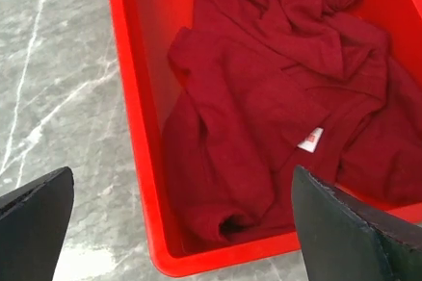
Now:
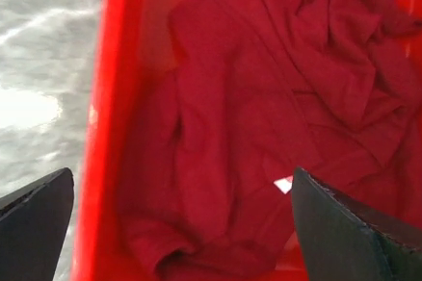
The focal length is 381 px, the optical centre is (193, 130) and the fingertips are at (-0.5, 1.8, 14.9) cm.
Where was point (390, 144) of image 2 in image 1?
[379, 81]
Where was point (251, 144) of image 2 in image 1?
[267, 122]
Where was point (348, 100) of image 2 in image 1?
[326, 58]
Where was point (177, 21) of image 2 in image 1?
[174, 54]
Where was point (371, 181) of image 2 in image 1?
[380, 114]
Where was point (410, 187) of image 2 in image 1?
[412, 101]
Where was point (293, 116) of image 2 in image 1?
[290, 88]
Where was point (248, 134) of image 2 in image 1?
[260, 115]
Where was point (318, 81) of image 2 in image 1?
[297, 54]
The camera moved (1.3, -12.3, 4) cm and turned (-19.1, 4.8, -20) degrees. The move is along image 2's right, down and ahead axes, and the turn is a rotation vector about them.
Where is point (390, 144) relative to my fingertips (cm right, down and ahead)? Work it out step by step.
Match in image 1: (379, 81)
Lens distortion: small
With the camera's turn undone = (379, 81) rotated by (19.1, -4.8, 20) degrees = (381, 16)
Parallax in y = 16 - 144 = -128 px
Pixels from centre = 16 - 130 = -114 px
Depth = (focal length * move down - pixels from centre * move ahead) / parallax = (381 * (-12.3) - (-114) * 4) / (-128) = (-4686.3 - (-456)) / (-128) = -4230.3 / (-128) = 33.0 cm
Right of the camera: about 17.3 cm
Down from the camera: about 1.2 cm
Offset = (right, down, depth) - fingertips = (17.3, 1.2, 33.0) - (-0.5, 1.8, 14.9) = (17.8, -0.6, 18.1) cm
Is that point where the fingertips would close? no
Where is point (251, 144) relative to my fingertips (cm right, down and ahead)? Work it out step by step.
Match in image 1: (267, 122)
Lens distortion: small
With the camera's turn undone = (267, 122) rotated by (19.1, -4.8, 20) degrees = (259, 15)
Parallax in y = 15 - 144 = -129 px
Pixels from centre = 15 - 130 = -115 px
Depth = (focal length * move down - pixels from centre * move ahead) / parallax = (381 * (-12.3) - (-115) * 4) / (-129) = (-4686.3 - (-460)) / (-129) = -4226.3 / (-129) = 32.8 cm
Right of the camera = (x - centre x) * depth / focal length = (251 - 193) * 32.8 / 381 = 5.0 cm
Down from the camera = (y - centre y) * depth / focal length = (144 - 130) * 32.8 / 381 = 1.2 cm
Offset = (right, down, depth) - fingertips = (5.0, 1.2, 32.8) - (-0.5, 1.8, 14.9) = (5.5, -0.6, 17.9) cm
Is that point where the fingertips would close? no
